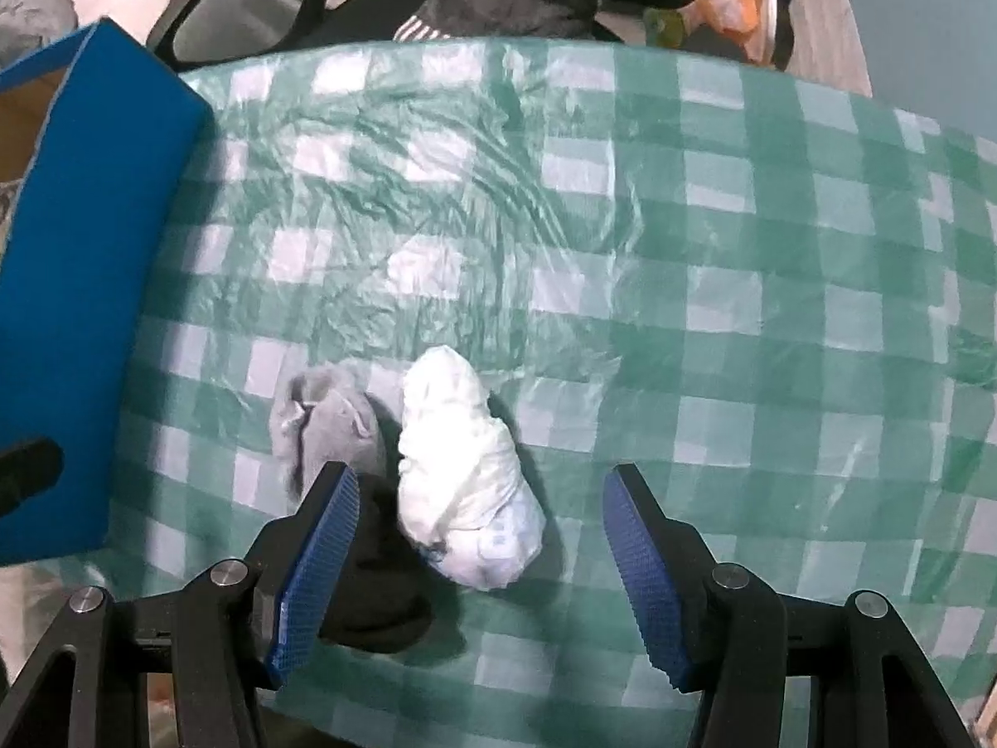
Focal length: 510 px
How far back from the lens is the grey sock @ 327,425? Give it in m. The grey sock @ 327,425 sits about 0.186m away.
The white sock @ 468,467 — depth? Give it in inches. Its depth is about 7.0in.
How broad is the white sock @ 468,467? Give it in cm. Around 4.7cm across.
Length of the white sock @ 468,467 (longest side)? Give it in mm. Estimated 91mm.
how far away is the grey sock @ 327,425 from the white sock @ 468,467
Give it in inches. 2.2in or so.
